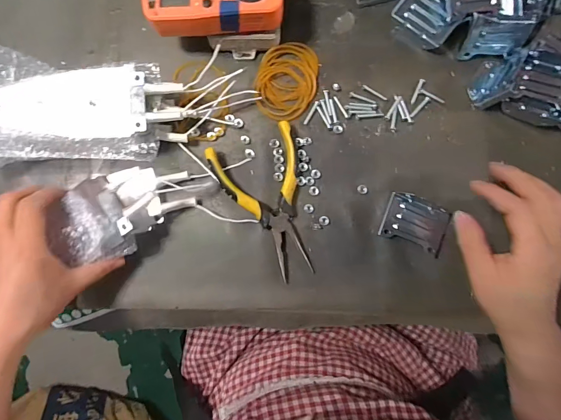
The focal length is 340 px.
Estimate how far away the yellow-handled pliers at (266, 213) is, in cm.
34.3
